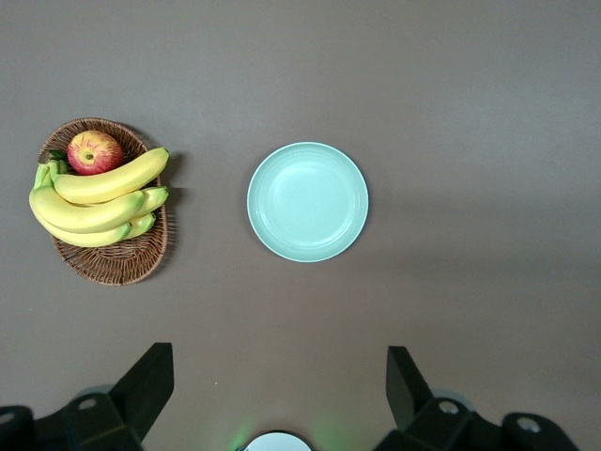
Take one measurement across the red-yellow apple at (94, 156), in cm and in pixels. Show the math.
True size: about 6.3 cm
Edge pixels: (94, 131), (94, 173)
Apparent size = 173 - 131 = 42 px
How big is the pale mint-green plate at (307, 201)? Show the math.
True size: about 19.8 cm
Edge pixels: (247, 202), (367, 202)
Apparent size = 367 - 247 = 120 px
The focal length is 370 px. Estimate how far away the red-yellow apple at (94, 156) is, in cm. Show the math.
Distance = focal length * true size / apparent size = 370 * 6.3 / 42 = 55.5 cm
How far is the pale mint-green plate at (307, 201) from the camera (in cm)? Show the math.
Distance = focal length * true size / apparent size = 370 * 19.8 / 120 = 61.0 cm
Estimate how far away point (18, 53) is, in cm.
58.3
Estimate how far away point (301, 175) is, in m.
0.609
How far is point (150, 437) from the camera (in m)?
0.733
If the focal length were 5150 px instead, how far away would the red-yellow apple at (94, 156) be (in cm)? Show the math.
Distance = focal length * true size / apparent size = 5150 * 6.3 / 42 = 772.5 cm
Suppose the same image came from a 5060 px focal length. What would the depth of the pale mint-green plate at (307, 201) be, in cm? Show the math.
Distance = focal length * true size / apparent size = 5060 * 19.8 / 120 = 834.9 cm
